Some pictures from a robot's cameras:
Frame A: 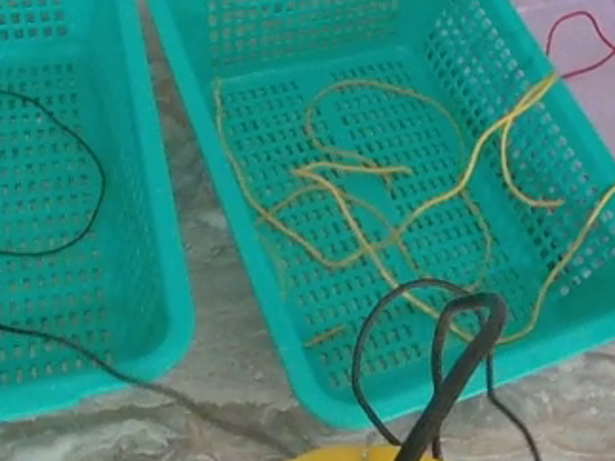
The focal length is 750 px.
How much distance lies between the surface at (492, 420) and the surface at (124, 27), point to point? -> ~35.9 cm
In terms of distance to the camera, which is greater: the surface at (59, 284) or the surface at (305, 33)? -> The surface at (305, 33)
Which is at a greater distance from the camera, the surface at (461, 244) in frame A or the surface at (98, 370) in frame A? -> The surface at (461, 244) in frame A
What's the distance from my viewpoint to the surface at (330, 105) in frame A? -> ~61.3 cm
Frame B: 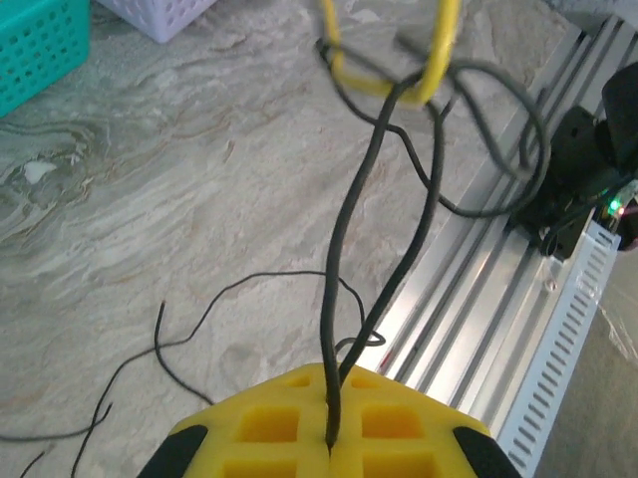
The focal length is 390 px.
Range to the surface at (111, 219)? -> ~30.3 cm
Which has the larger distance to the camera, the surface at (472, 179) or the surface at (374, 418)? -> The surface at (472, 179)
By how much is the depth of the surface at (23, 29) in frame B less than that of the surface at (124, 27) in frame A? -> 23.8 cm
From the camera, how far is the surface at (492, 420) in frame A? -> ~50.5 cm
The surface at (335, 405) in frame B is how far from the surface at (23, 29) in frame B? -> ~32.0 cm
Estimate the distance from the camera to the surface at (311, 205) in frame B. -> ~34.6 cm
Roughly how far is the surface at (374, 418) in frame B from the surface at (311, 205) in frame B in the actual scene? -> ~28.2 cm
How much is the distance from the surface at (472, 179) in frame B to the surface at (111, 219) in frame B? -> ~33.3 cm
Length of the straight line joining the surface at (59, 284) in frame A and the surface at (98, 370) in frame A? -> ~14.5 cm
